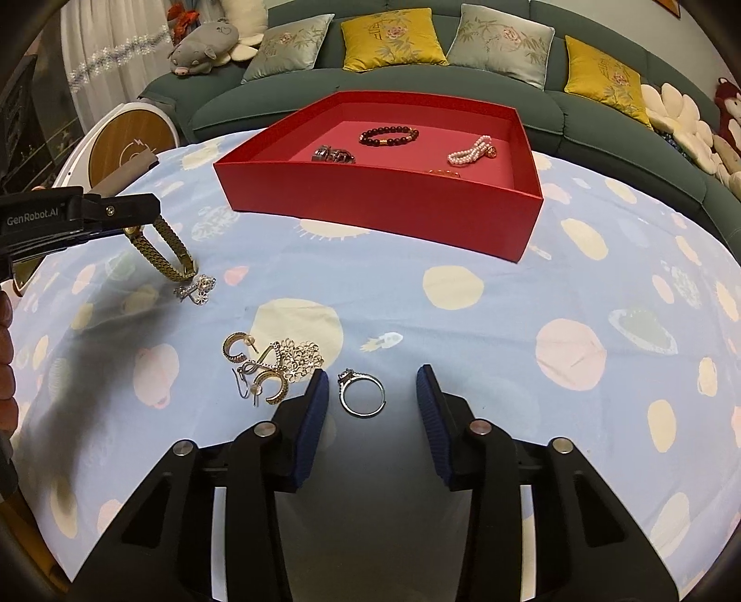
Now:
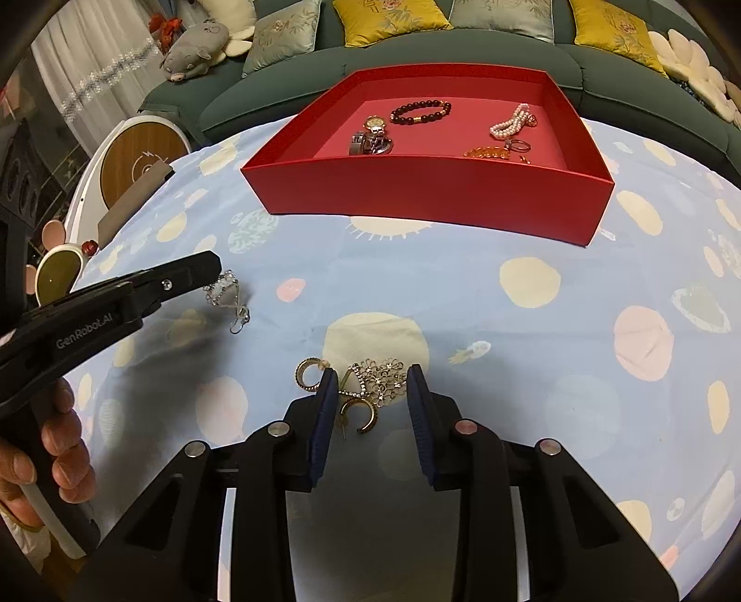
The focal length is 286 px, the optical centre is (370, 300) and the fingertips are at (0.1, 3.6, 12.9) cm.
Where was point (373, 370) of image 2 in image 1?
[290, 349]
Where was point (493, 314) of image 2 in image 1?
[410, 312]
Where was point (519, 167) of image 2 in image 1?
[458, 182]
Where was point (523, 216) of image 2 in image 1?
[458, 230]
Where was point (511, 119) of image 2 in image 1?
[471, 148]
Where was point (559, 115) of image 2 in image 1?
[517, 148]
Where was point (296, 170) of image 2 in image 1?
[260, 170]
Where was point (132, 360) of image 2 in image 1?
[88, 325]
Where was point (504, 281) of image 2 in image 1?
[426, 284]
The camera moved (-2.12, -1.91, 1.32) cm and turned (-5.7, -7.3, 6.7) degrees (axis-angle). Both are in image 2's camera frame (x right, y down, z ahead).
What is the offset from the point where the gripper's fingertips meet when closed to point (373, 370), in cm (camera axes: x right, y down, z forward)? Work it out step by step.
In image 1: (290, 349)
Lens distortion: small
Without the rotation = (290, 349) rotated by (5.7, 7.3, -6.7) degrees = (333, 326)
Disparity in y = 326 - 370 = -44 px
Pixels from centre = 326 - 300 = 26 px
Depth = (focal length * move down - pixels from centre * move ahead) / disparity = (286 * (-1.91) - 26 * 1.32) / (-44) = (-546.26 - 34.32) / (-44) = -580.58 / (-44) = 13.2 cm
Right of the camera = (x - centre x) * depth / focal length = (373 - 370) * 13.2 / 286 = 0.1 cm
Down from the camera = (y - centre y) * depth / focal length = (370 - 300) * 13.2 / 286 = 3.2 cm
From the fingertips = (right, down, depth) - fingertips = (0.1, 3.2, 13.2) - (0.1, 3.6, 12.9) = (0.0, -0.4, 0.3) cm
Between the fingers? yes
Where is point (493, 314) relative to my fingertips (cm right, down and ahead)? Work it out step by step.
In image 1: (410, 312)
Lens distortion: too large to triangulate
Depth by eye ≈ 13.2 cm
Right of the camera ≈ 6.1 cm
Down from the camera ≈ 0.7 cm
From the fingertips = (right, down, depth) - fingertips = (6.1, 0.7, 13.2) - (0.1, 3.6, 12.9) = (6.0, -2.9, 0.3) cm
Between the fingers? no
